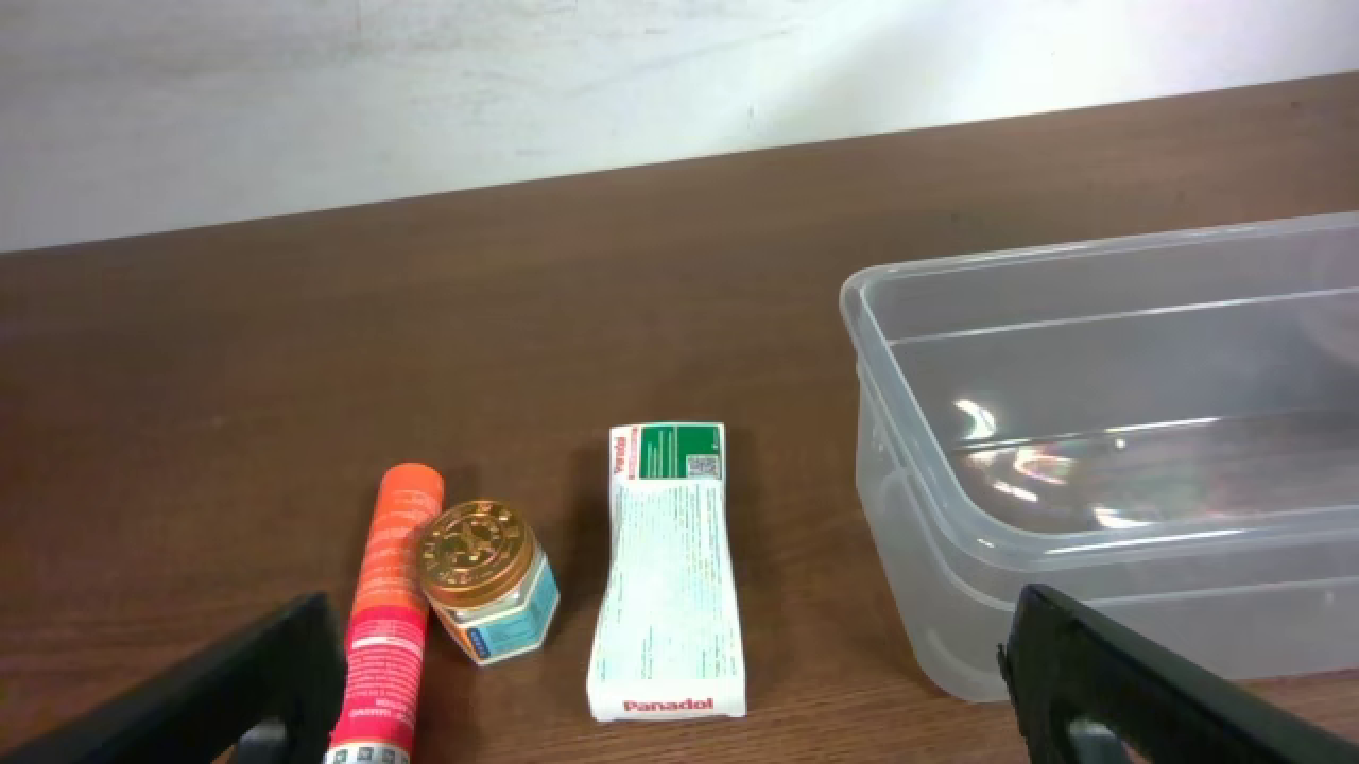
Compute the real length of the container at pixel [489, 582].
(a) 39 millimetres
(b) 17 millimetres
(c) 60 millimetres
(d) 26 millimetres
c
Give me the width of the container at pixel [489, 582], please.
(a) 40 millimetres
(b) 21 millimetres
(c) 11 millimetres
a
